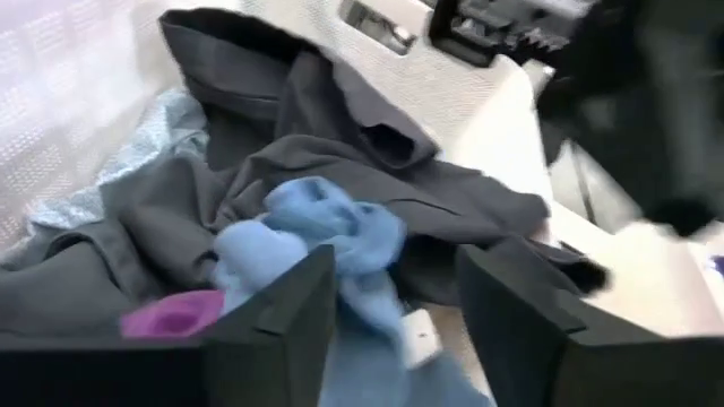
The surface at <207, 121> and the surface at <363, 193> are 14.9 centimetres apart.
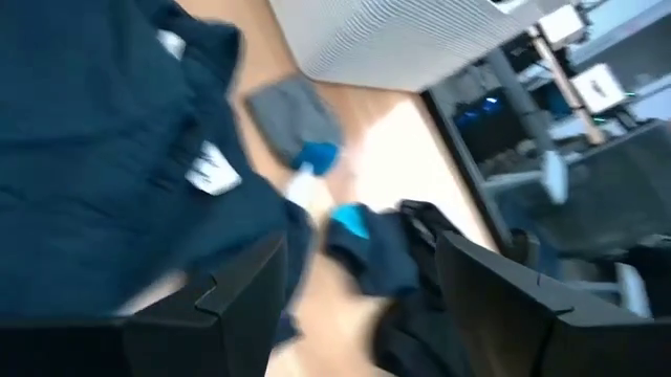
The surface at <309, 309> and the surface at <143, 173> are 15.1 centimetres apart.
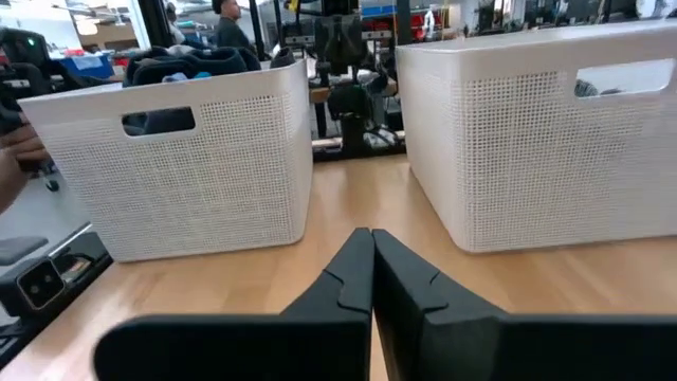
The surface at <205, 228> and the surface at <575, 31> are 68.5 centimetres apart.
